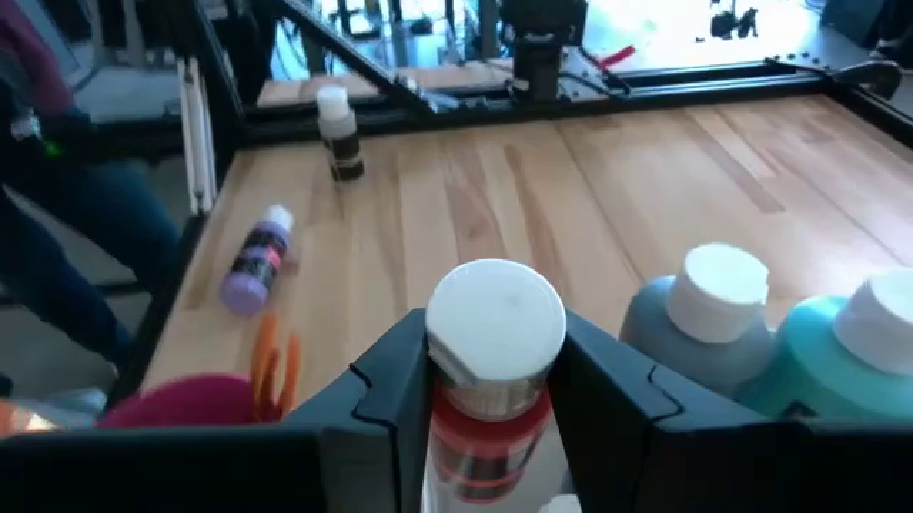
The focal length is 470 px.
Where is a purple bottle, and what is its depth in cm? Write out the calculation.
Position in the image: (246, 285)
Opposite edges: (242, 251), (278, 268)
Size in pixels = sqrt((278 - 242)^2 + (268 - 251)^2) = 40 px
Actual size ≈ 3.0 cm
Distance from the camera = focal length * actual size / size in pixels = 470 * 3.0 / 40 = 35.2 cm
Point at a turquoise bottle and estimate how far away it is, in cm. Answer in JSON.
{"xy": [838, 376], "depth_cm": 15.2}
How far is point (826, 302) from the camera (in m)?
0.169
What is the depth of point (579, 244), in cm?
40.1
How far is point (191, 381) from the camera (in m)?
0.174
